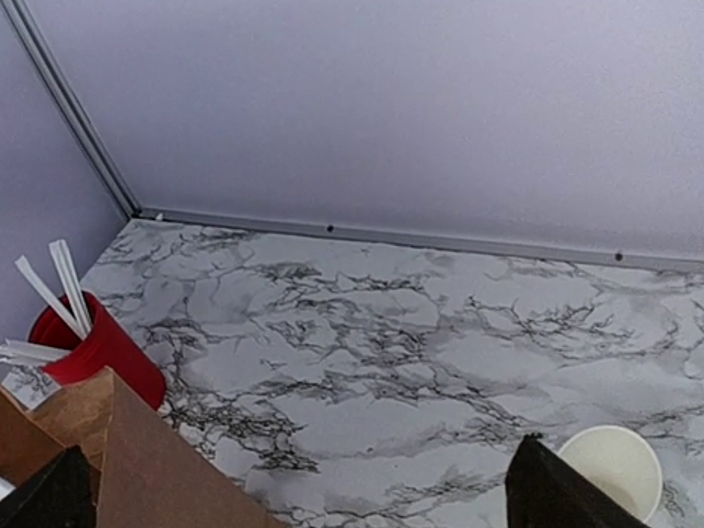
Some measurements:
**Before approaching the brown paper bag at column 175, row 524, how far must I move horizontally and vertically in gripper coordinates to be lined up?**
66 mm left, then 171 mm down

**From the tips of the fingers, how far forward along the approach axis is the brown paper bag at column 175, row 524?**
About 87 mm

